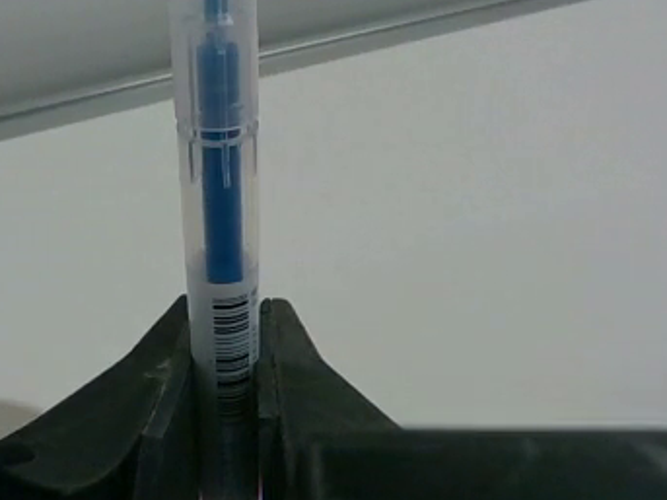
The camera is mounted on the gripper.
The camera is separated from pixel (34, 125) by 53 cm.
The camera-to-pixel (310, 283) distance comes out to 46 cm.
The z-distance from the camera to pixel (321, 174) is 52 cm.
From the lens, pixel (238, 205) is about 10 cm away.
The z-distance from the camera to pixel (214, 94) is 9 cm.
